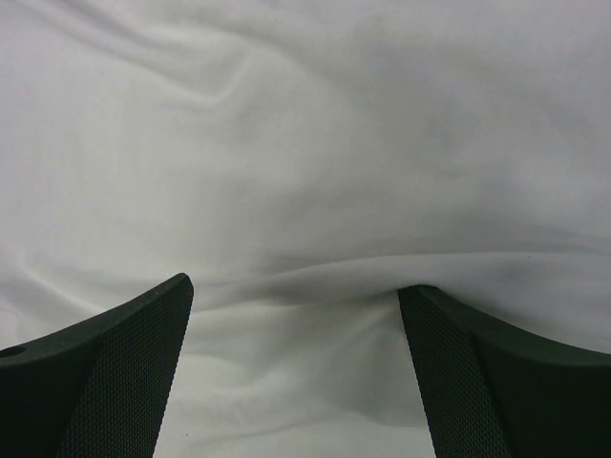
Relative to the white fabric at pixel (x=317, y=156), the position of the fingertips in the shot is lower.
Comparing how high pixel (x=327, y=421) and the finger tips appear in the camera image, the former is lower.
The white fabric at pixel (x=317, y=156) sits 5 centimeters from the gripper's fingertips.
